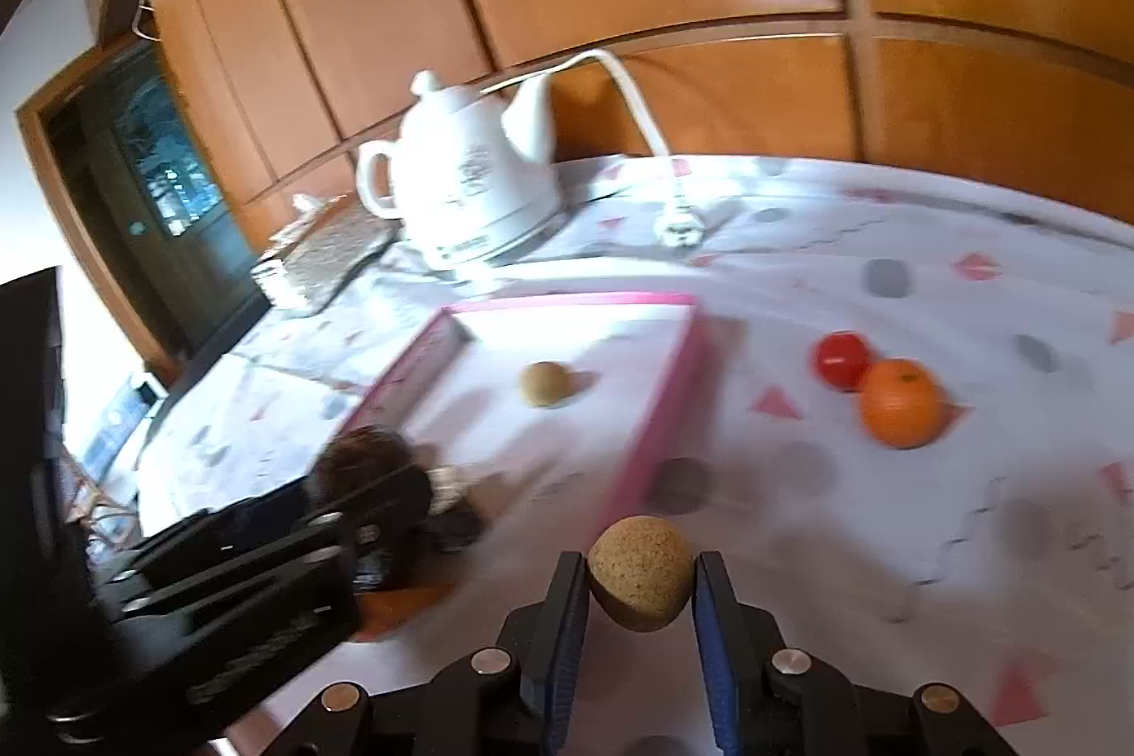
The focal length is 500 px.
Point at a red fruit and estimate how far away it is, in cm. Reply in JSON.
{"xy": [842, 357], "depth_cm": 22.4}
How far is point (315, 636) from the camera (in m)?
0.084
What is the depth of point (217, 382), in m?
0.513
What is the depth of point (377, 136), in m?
0.597
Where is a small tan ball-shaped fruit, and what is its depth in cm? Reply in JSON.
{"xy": [642, 567], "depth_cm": 11.0}
